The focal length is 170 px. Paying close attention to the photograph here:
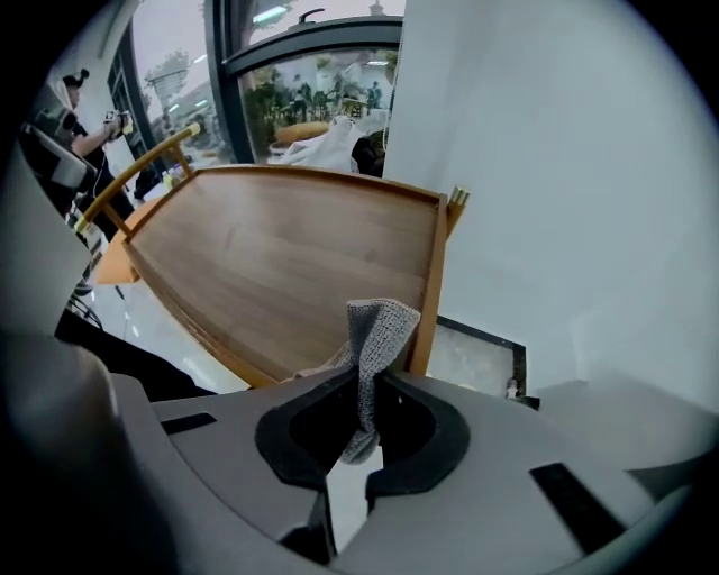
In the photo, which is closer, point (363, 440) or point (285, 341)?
point (363, 440)

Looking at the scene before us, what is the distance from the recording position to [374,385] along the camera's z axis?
0.296 feet

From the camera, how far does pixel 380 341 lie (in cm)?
9.7

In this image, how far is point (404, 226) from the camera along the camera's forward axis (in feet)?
0.656

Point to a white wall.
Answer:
(562, 169)

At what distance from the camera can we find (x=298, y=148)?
56.8 centimetres

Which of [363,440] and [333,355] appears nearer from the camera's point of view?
[363,440]

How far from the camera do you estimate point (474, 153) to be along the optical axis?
263 mm

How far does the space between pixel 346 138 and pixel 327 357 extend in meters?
0.528

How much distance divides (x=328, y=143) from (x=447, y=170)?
0.320m

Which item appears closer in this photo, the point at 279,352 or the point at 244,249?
the point at 279,352

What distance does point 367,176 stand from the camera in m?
0.243

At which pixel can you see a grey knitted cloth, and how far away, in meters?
[376, 337], 0.098 meters

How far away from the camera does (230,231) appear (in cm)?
19.0

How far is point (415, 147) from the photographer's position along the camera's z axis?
0.299m

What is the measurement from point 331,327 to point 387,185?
0.222m

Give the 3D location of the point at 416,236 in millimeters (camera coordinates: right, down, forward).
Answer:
(58, -59, 191)

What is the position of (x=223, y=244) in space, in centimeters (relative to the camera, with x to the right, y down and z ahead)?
(-18.6, -5.4, 17.8)

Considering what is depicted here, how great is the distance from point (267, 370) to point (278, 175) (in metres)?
0.325
